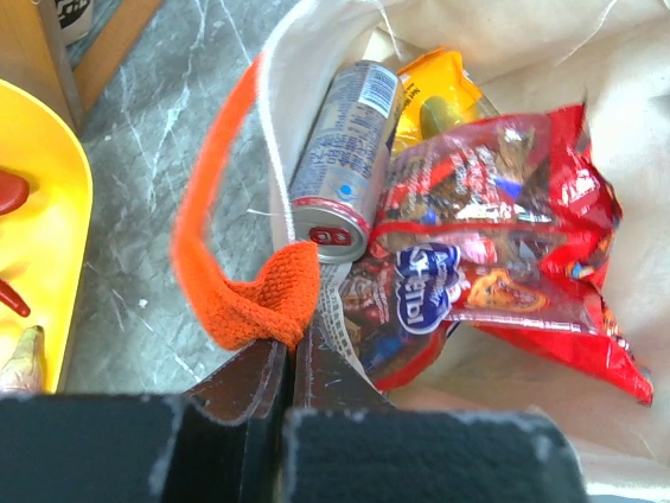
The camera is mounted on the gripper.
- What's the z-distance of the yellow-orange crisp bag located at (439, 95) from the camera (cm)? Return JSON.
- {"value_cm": 33.4}
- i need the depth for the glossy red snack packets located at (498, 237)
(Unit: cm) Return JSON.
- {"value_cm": 25.2}
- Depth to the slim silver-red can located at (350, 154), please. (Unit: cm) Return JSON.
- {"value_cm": 26.8}
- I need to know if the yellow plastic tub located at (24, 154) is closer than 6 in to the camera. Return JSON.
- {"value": false}
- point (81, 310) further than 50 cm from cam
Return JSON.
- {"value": false}
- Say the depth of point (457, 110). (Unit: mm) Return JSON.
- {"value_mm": 334}
